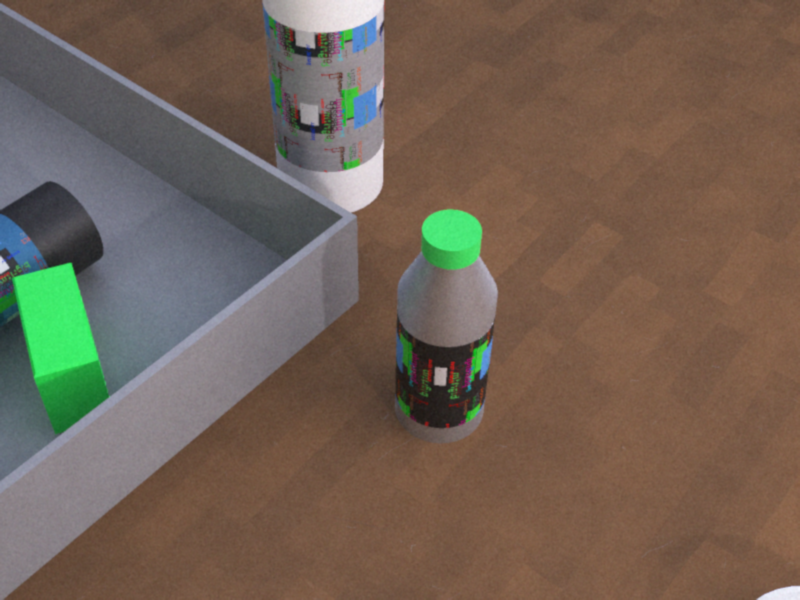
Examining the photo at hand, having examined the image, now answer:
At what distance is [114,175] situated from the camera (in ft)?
2.550

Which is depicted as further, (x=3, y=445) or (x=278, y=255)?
(x=278, y=255)

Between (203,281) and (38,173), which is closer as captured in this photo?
(203,281)

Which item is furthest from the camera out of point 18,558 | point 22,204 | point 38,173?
point 38,173

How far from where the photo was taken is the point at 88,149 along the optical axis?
796 mm

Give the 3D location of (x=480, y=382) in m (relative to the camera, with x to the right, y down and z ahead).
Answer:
(0.045, 0.046, 0.600)

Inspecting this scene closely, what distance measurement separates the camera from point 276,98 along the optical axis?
0.703 meters

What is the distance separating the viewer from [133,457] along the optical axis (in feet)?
1.921

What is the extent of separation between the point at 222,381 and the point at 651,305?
28.4 cm

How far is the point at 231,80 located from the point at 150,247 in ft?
0.648

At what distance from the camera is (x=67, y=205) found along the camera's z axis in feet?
2.202

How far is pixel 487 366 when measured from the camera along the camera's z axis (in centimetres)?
59.9

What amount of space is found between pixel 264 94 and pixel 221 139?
167 mm

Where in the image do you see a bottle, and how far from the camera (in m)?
[444,331], 0.553 m

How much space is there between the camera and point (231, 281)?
2.321ft

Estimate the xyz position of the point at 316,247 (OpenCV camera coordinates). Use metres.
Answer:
(-0.049, -0.031, 0.628)

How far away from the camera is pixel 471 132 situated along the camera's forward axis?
822 mm

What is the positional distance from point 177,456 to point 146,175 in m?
0.248
